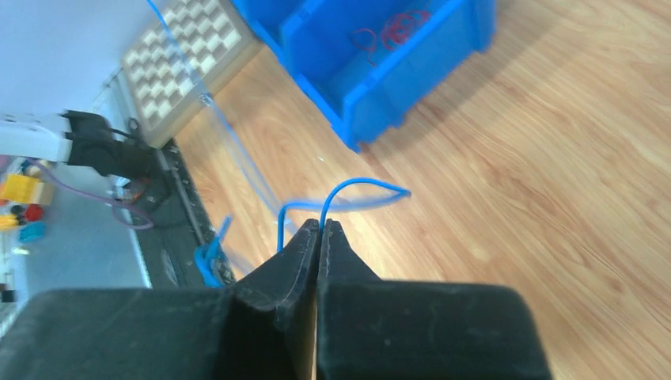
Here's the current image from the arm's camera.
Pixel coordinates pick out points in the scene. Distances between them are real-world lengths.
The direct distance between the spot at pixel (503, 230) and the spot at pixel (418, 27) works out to 29.0 centimetres.
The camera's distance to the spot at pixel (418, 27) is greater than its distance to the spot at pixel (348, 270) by 37.2 centimetres.
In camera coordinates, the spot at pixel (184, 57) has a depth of 65.1 centimetres.
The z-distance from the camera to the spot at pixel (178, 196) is 59.8 centimetres.
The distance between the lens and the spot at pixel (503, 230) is 36.0 centimetres.
